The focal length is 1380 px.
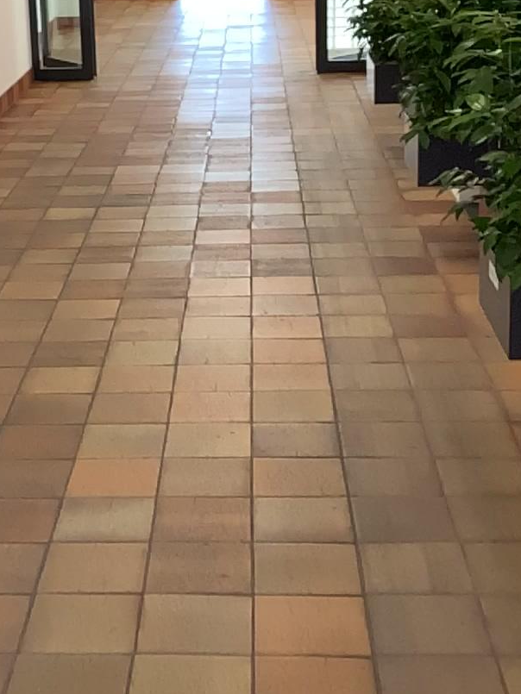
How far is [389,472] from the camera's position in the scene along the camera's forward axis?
3.82 metres

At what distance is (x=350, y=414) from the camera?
13.7 feet

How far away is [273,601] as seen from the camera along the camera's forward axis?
3.21 meters

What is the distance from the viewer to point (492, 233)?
380 cm

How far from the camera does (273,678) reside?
2.93 m

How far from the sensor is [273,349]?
4.71 metres

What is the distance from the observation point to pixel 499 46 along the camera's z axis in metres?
3.70

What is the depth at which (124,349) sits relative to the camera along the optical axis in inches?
187
